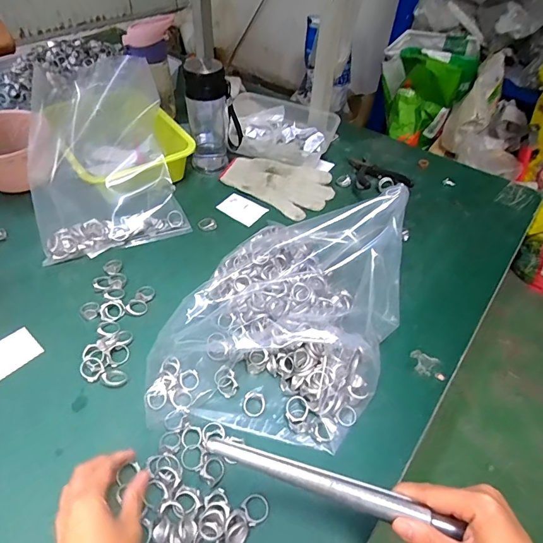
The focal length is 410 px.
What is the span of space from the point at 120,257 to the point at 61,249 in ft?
0.271

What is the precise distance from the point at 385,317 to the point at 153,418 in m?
0.286

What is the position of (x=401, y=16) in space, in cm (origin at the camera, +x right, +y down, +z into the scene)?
(59.0, -115.4, 184.3)

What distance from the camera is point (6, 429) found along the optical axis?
43.6cm

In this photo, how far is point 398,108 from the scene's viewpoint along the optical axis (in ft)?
5.671

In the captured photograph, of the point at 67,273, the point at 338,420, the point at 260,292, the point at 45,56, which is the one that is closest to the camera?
the point at 338,420

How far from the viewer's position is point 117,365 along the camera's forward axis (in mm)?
480

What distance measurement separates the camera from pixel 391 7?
2056 mm

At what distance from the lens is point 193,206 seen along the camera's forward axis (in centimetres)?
69.5

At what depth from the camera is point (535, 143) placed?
156.9cm

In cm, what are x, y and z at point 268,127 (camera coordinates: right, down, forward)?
(-0.7, -28.5, 80.7)

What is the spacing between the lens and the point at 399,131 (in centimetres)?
171.3

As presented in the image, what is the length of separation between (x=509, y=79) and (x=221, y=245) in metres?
2.028

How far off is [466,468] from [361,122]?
1770mm

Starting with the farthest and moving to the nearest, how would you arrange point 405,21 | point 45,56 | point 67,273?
1. point 405,21
2. point 45,56
3. point 67,273

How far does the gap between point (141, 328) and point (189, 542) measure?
0.814 ft

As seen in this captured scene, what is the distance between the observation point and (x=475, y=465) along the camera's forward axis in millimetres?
1005

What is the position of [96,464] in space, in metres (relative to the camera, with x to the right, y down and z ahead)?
(-0.153, 0.169, 0.357)

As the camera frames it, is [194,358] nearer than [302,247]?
Yes

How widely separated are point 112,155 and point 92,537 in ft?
2.029

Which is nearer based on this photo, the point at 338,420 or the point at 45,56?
the point at 338,420

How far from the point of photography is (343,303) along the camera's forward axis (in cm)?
53.0

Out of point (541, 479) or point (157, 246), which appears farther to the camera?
point (541, 479)
